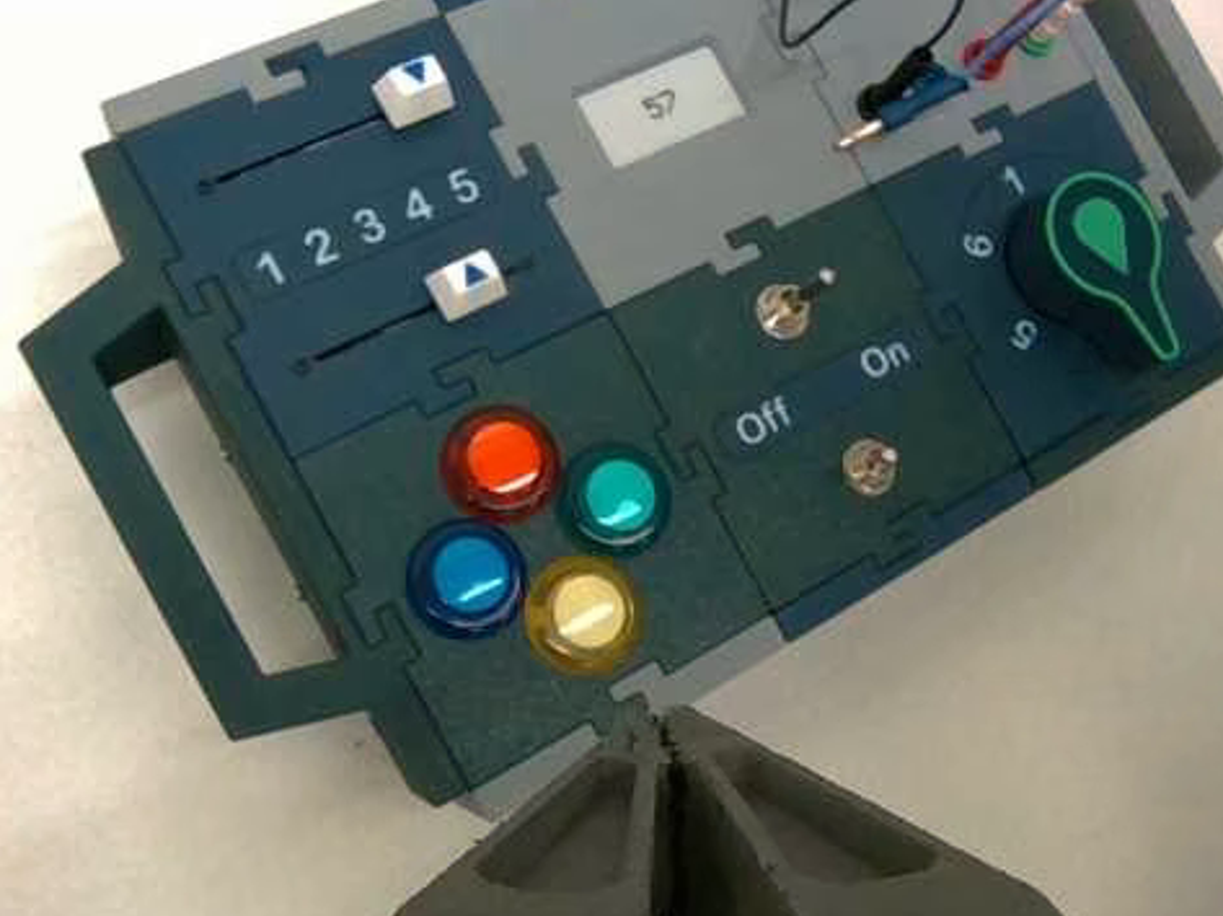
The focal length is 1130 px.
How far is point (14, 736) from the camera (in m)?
0.355
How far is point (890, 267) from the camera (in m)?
0.353
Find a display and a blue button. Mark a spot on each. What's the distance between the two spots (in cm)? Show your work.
Display: at (660, 104), depth: about 34.2 cm
Blue button: at (471, 580), depth: about 29.8 cm
Offset in the image plane: about 15.4 cm
Depth offset = 34.2 - 29.8 = 4.4 cm
Straight-line distance = sqrt(offset in the image plane^2 + depth offset^2) = sqrt(15.4^2 + 4.4^2) = 16.0 cm
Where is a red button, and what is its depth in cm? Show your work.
Pixel: (497, 461)
Edge pixels: (440, 464), (559, 464)
Size in the image = 559 - 440 = 119 px
Physical size: about 3.3 cm
Distance = focal length * physical size / size in the image = 1130 * 3.3 / 119 = 31.3 cm
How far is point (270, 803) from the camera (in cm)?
37.0
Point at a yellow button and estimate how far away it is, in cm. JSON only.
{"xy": [583, 611], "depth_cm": 30.4}
